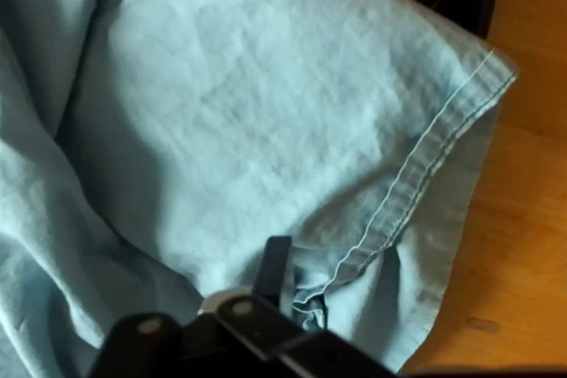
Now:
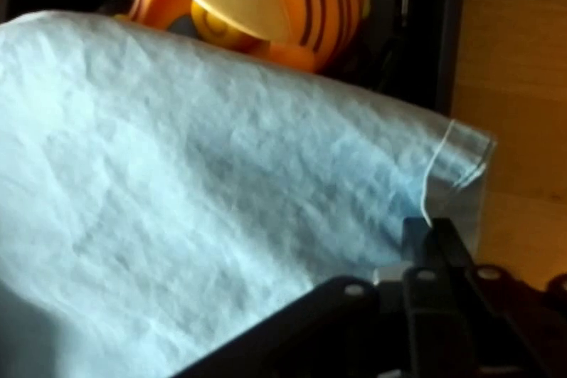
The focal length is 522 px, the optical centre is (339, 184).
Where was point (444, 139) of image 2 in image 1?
[491, 52]
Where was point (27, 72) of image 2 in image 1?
out of view
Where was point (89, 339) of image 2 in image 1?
[192, 177]
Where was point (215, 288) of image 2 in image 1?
[305, 144]
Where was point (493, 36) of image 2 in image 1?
[509, 4]
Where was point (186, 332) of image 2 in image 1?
[277, 175]
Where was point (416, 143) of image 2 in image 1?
[474, 50]
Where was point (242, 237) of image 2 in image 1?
[337, 103]
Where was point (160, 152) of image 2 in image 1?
[288, 30]
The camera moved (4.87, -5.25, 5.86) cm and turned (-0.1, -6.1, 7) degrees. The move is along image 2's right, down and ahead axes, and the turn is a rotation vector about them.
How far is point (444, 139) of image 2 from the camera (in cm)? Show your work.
In image 1: (491, 52)
Lens distortion: small
With the camera's turn undone = (491, 52) rotated by (0.1, 6.1, -7) degrees = (535, 25)
Disparity in y = 25 - 139 = -114 px
Pixels from centre = 25 - 184 = -159 px
Depth = (focal length * move down - pixels from centre * move ahead) / disparity = (522 * (-5.25) - (-159) * 5.86) / (-114) = (-2740.5 - (-931.74)) / (-114) = -1808.76 / (-114) = 15.9 cm
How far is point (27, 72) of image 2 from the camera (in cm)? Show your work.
In image 1: out of view, so can't triangulate
Depth by eye ~ 16.1 cm
